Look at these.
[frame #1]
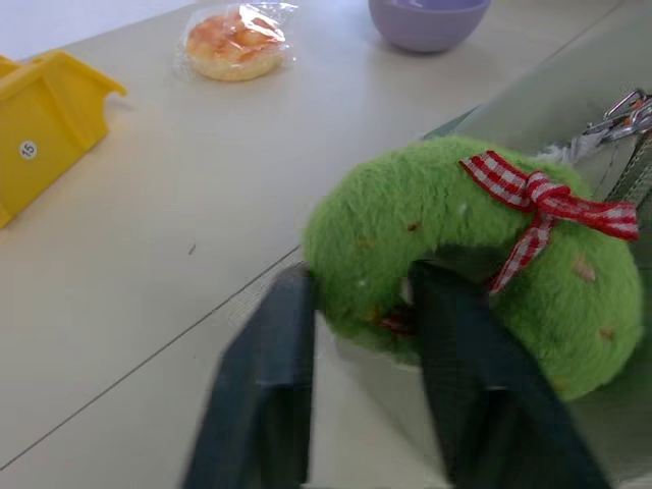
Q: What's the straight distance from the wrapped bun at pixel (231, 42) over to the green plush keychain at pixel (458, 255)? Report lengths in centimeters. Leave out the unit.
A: 37.5
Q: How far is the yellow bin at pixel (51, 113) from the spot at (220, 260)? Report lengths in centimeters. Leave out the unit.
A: 16.9
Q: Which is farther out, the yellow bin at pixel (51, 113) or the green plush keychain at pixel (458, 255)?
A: yellow bin
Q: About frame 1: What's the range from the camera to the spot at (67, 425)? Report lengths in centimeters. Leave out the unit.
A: 19.3
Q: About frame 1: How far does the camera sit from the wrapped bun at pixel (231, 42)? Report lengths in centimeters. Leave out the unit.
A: 38.3
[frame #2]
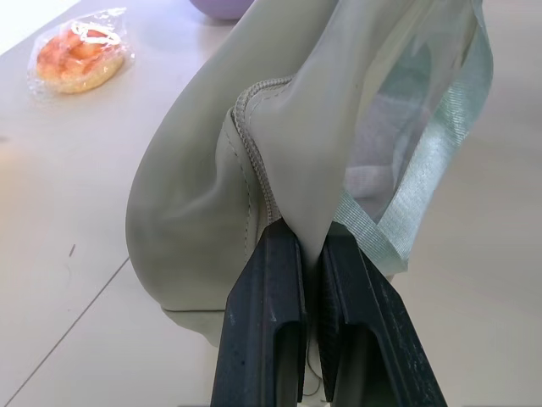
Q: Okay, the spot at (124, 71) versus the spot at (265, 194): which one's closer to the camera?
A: spot at (265, 194)
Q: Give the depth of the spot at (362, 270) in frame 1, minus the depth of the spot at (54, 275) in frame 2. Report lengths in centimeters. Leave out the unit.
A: -16.4
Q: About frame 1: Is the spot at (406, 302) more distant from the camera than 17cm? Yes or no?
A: No.
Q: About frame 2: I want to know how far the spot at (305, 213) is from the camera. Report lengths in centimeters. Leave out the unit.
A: 7.7
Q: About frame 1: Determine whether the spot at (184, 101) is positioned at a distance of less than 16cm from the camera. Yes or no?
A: No.
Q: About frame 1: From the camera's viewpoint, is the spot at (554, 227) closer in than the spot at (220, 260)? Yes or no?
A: Yes.
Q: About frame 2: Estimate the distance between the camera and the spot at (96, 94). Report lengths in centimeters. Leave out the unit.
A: 37.9
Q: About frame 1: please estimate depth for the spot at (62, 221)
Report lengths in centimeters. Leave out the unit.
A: 28.0
